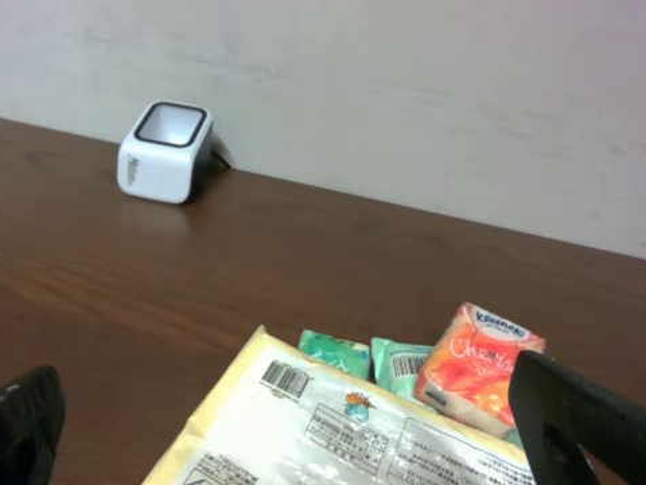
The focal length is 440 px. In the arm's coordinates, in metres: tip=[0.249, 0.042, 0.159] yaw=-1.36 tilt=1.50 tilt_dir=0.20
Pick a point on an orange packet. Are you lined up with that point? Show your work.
Orange packet: pixel (463, 379)
Where the gripper would land if lowered straight down: below the picture
Offset right in the picture ≈ 0.117 m
Offset up in the picture ≈ 0.110 m
Picture right, in the arm's axes = (cos(yaw), sin(yaw)) = (cos(-1.36), sin(-1.36)) = (0.209, -0.978)
Picture up, in the arm's axes = (-sin(yaw), cos(yaw)) = (0.978, 0.209)
Move = offset right · picture right + offset up · picture up = 0.117 · (0.209, -0.978) + 0.110 · (0.978, 0.209) = (0.132, -0.091) m
Goal = tip + move = (0.249, 0.042) + (0.132, -0.091) = (0.381, -0.049) m
Length of the move = √(0.132² + (-0.091)²) = 0.160 m
Lined up (within 0.02 m)? 0.160 ≥ 0.02, so no
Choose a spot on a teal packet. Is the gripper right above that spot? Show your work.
Teal packet: pixel (341, 352)
Where the gripper would land if lowered straight down: below the picture
Offset right in the picture ≈ 0.060 m
Offset up in the picture ≈ 0.160 m
Picture right, in the arm's axes = (cos(yaw), sin(yaw)) = (cos(-1.36), sin(-1.36)) = (0.209, -0.978)
Picture up, in the arm's axes = (-sin(yaw), cos(yaw)) = (0.978, 0.209)
Move = offset right · picture right + offset up · picture up = 0.060 · (0.209, -0.978) + 0.160 · (0.978, 0.209) = (0.169, -0.025) m
Goal = tip + move = (0.249, 0.042) + (0.169, -0.025) = (0.418, 0.017) m
Length of the move = √(0.169² + (-0.025)²) = 0.171 m
Lined up (within 0.02 m)? 0.171 ≥ 0.02, so no
